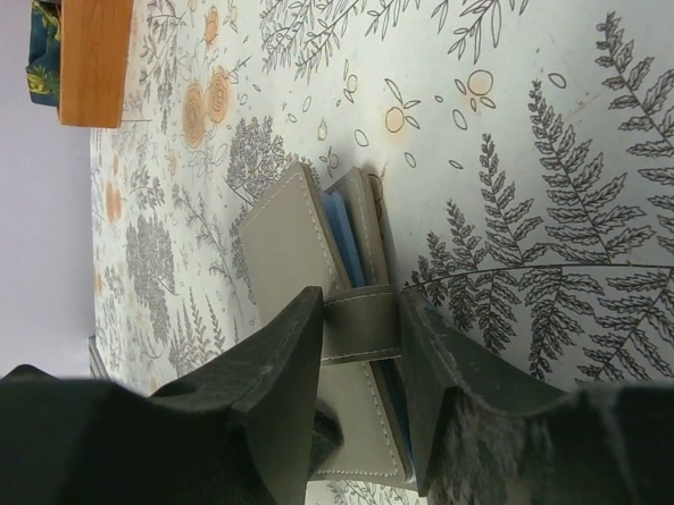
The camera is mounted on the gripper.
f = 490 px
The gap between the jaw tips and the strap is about 11 millimeters.
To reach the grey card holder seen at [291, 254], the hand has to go left.
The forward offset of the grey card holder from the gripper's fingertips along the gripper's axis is 24 millimeters.
